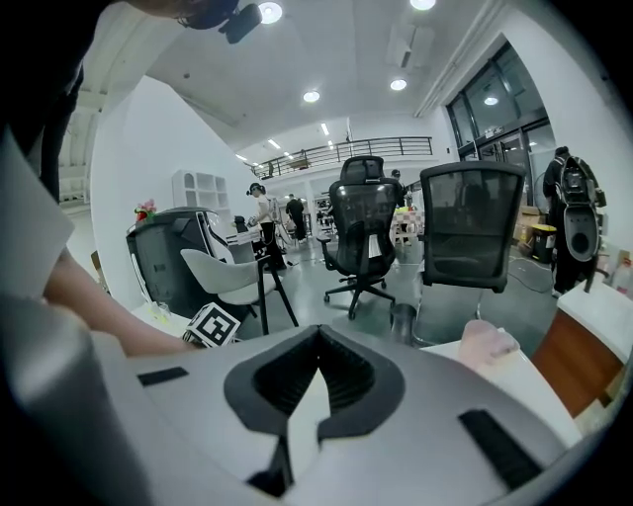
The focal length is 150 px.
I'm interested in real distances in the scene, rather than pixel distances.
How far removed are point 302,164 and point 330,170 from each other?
1.233 meters

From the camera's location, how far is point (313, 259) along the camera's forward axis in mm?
2898

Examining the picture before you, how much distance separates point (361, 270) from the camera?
0.998 m

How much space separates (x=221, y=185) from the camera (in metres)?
2.335

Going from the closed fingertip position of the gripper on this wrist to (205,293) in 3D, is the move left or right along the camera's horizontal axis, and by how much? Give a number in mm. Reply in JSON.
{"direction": "left", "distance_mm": 815}

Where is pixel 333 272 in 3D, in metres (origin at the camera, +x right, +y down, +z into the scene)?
(0.200, 0.268, 2.125)

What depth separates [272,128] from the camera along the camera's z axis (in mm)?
4737

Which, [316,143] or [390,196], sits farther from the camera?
[316,143]

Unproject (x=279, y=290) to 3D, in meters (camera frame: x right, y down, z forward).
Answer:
(-0.265, 0.239, 0.942)

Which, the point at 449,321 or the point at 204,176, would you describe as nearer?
the point at 449,321

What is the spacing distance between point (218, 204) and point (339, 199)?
7.992ft

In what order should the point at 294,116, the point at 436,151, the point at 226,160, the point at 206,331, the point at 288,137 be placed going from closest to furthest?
the point at 206,331 → the point at 226,160 → the point at 436,151 → the point at 294,116 → the point at 288,137

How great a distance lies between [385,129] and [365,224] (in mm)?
6003

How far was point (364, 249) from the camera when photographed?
99.4cm

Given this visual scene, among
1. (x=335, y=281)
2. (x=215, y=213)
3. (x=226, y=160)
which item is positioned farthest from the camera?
(x=226, y=160)

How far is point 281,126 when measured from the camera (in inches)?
185.33

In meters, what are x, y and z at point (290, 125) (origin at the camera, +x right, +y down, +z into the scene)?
(-1.153, -5.011, 4.669)

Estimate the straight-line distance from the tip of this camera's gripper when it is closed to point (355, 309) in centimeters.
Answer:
123.6

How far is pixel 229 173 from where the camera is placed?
2.701m

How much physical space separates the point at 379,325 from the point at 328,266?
1.999ft

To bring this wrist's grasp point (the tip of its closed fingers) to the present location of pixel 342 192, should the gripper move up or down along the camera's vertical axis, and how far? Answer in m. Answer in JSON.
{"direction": "up", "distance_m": 0.432}

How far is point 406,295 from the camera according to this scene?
4.179ft

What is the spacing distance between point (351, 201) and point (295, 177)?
17.672ft

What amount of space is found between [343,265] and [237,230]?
2.489 meters

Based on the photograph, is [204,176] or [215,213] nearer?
[215,213]

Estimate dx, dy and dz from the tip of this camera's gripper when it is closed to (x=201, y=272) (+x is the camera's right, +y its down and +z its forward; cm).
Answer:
(-59.7, 4.2, 53.2)

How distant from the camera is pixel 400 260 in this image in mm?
2157
